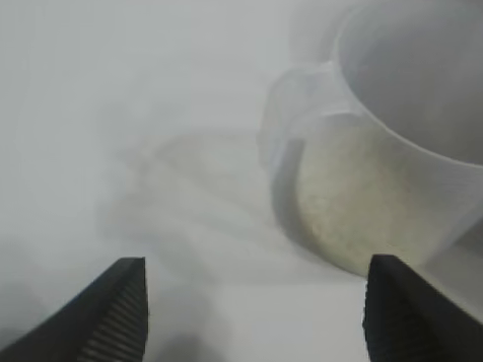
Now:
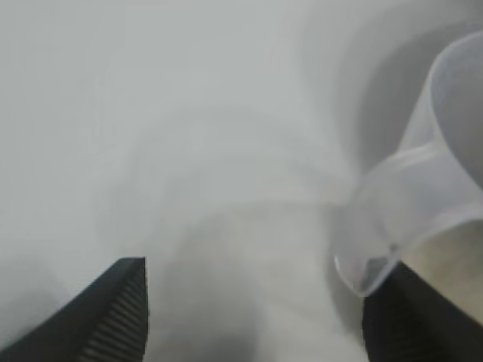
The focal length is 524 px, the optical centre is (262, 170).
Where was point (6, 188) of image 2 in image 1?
[27, 86]
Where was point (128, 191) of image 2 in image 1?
[124, 99]
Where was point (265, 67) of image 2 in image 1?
[259, 15]
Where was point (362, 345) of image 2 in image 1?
[294, 236]
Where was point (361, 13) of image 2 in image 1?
out of view
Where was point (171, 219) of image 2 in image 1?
[156, 125]
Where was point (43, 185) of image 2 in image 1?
[56, 87]
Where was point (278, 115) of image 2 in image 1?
[262, 55]
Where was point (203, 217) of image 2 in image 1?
[182, 127]
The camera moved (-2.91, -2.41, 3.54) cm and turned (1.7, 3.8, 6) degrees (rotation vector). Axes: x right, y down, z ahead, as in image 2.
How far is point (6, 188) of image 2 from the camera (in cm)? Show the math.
Same point in image 1: (27, 86)
Lens distortion: small
Without the rotation = (27, 86) rotated by (-1.7, -3.8, -6) degrees = (-22, 127)
Shift in y = 127 - 188 = -61 px
Pixels from centre = 127 - 170 = -43 px
Depth = (focal length * move down - pixels from centre * move ahead) / shift = (524 * (-2.41) - (-43) * 3.54) / (-61) = (-1262.84 - (-152.22)) / (-61) = -1110.62 / (-61) = 18.2 cm
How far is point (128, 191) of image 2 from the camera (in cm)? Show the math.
Same point in image 1: (124, 99)
Lens distortion: small
Without the rotation = (124, 99) rotated by (-1.7, -3.8, -6) degrees = (81, 130)
Shift in y = 130 - 191 = -61 px
Pixels from centre = 130 - 170 = -40 px
Depth = (focal length * move down - pixels from centre * move ahead) / shift = (524 * (-2.41) - (-40) * 3.54) / (-61) = (-1262.84 - (-141.6)) / (-61) = -1121.24 / (-61) = 18.4 cm
